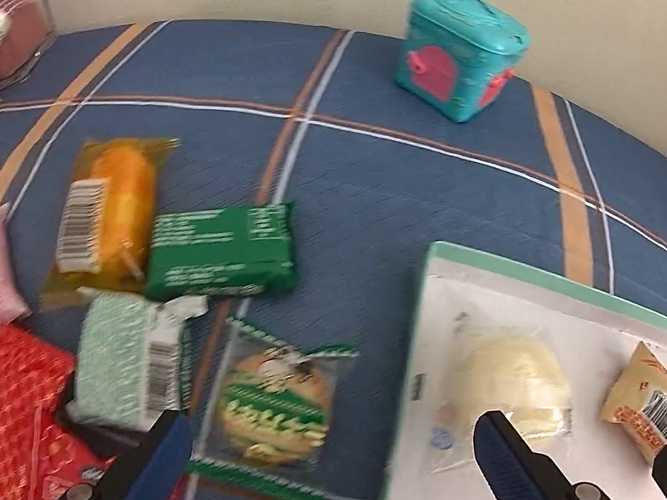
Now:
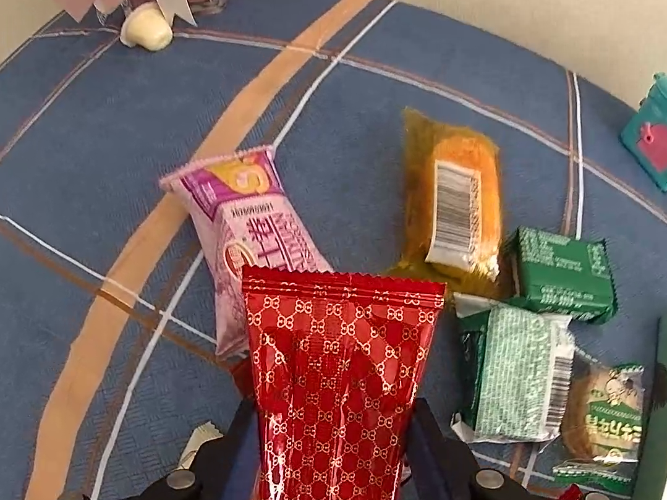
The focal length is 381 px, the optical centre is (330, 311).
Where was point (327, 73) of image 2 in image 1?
[69, 119]
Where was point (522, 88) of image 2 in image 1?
[258, 66]
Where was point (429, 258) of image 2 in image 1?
[61, 269]
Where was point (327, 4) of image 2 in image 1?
[103, 47]
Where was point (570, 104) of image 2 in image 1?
[320, 64]
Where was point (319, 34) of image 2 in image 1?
[81, 82]
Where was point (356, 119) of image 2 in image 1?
[76, 157]
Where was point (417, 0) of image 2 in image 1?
[194, 13]
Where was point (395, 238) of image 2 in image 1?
hidden
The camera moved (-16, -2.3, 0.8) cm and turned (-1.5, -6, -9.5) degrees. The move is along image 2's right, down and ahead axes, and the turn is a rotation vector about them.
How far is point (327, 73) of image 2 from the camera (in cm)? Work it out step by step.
In image 1: (69, 119)
Lens distortion: too large to triangulate
Depth: about 23.9 cm
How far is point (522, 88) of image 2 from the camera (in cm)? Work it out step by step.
In image 1: (258, 66)
Lens distortion: too large to triangulate
Depth: about 25.2 cm
